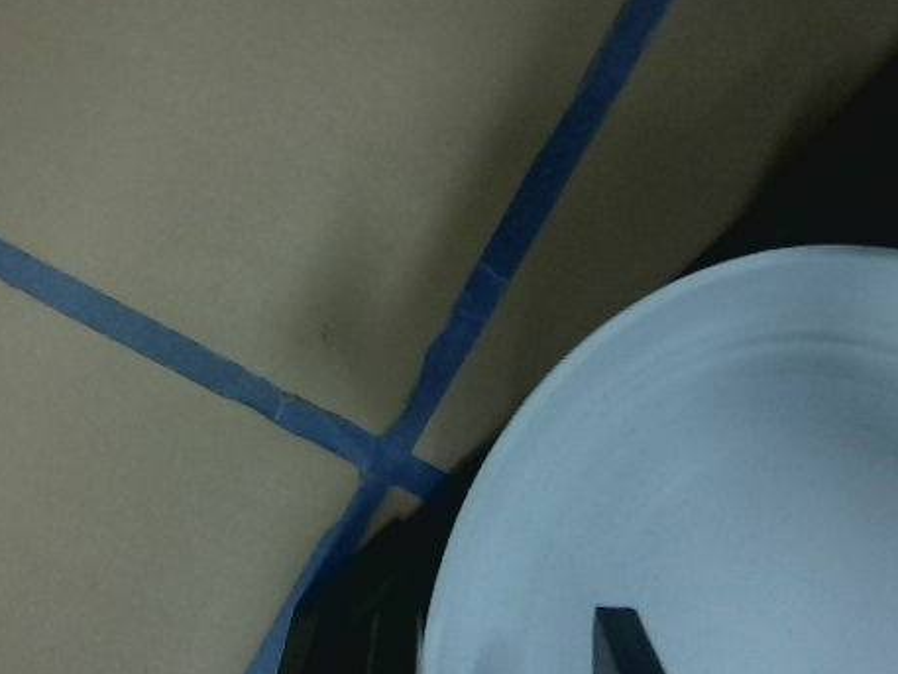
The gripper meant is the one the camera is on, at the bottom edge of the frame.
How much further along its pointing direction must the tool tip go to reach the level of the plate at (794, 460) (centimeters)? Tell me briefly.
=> Approximately 5.1 cm.
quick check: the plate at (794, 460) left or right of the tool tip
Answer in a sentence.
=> It's right for the plate at (794, 460).
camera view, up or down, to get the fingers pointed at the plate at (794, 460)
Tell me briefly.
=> Up, toward the plate at (794, 460).
